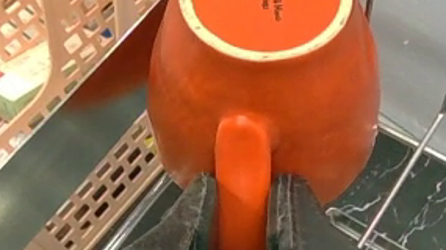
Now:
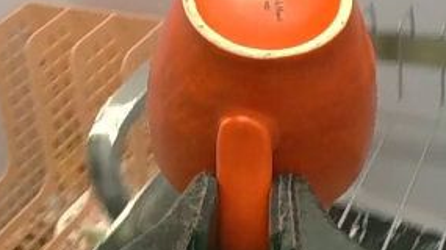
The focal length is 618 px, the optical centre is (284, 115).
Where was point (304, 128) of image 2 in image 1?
moved
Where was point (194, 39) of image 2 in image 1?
moved
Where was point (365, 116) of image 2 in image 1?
moved
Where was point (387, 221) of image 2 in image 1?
[408, 146]
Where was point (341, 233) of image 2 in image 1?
on the gripper
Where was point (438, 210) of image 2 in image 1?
out of view
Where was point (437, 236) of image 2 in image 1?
out of view
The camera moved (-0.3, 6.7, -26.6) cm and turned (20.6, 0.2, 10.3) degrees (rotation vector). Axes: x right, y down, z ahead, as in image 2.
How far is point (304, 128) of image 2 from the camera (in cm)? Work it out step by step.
Match in image 1: it moved, so can't triangulate
Depth ≈ 13.7 cm
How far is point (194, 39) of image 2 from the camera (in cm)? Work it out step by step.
Match in image 1: it moved, so can't triangulate
Depth ≈ 13.1 cm
